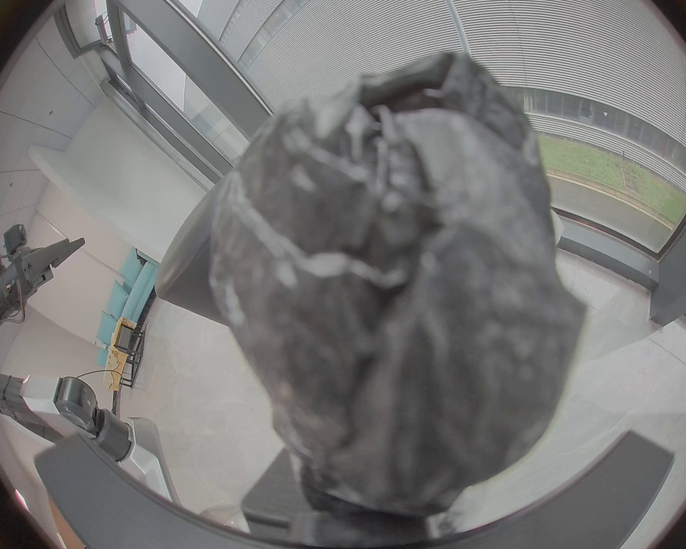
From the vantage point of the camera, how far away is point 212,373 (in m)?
0.83

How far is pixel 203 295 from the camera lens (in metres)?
0.28

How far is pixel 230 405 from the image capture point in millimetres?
671

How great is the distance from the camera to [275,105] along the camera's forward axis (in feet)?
2.25

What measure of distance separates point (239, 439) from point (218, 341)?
511 mm

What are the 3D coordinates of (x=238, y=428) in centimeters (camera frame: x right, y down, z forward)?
(-40.5, 58.4, 59.5)

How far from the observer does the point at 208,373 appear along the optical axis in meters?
0.84

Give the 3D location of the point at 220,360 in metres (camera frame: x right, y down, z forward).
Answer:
(-0.591, 0.409, 0.834)

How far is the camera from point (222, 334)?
92.4 cm

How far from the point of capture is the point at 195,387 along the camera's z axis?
33.84 inches

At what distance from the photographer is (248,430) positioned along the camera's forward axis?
573 mm

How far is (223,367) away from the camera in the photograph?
2.625 ft

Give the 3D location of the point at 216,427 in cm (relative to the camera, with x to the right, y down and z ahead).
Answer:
(-55.3, 65.7, 64.8)
